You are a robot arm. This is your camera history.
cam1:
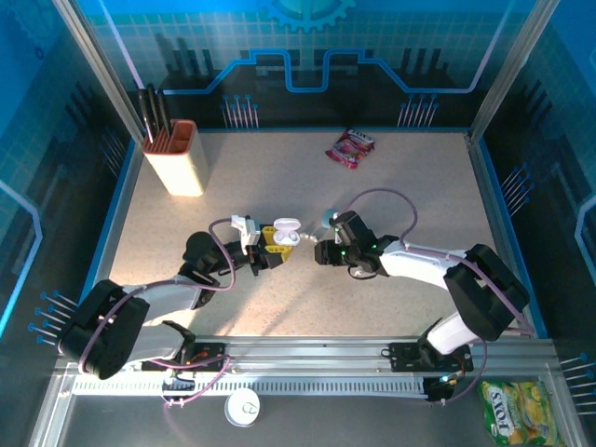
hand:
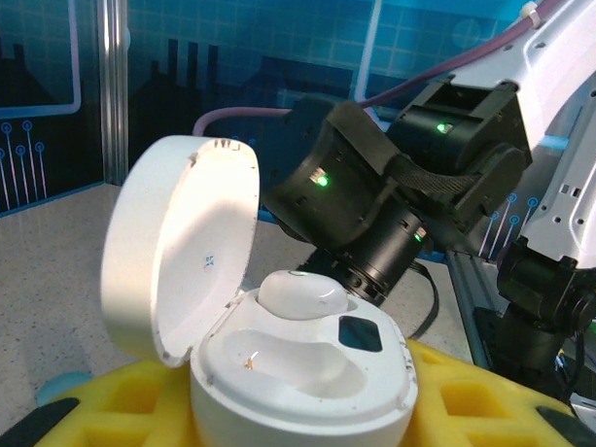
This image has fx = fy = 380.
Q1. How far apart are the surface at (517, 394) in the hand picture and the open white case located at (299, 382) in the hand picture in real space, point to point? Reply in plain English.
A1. Straight-line distance, the surface at (517, 394) in the hand picture to the open white case located at (299, 382) in the hand picture: 3.8 cm.

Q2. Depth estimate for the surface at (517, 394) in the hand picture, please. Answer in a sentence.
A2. The distance from the camera to the surface at (517, 394) in the hand picture is 6.4 cm.

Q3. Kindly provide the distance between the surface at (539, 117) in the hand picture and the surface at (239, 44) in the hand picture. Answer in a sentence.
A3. The surface at (239, 44) in the hand picture lies at a distance from the surface at (539, 117) in the hand picture of about 60.7 cm.

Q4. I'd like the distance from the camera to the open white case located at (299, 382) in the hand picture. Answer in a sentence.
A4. The open white case located at (299, 382) in the hand picture sits 5.9 cm from the camera.

